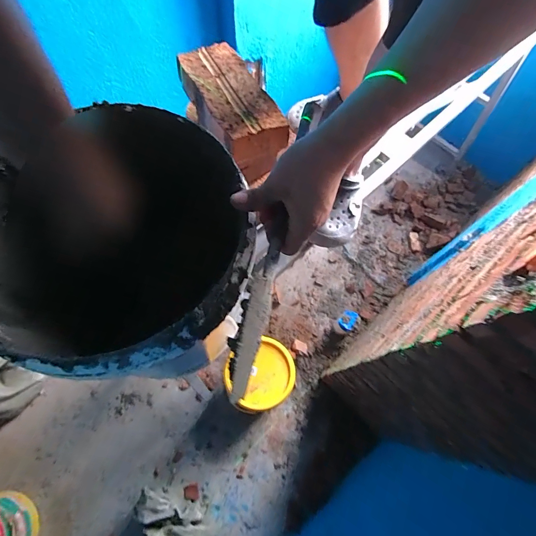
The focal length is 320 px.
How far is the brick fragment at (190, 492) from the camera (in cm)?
115.9
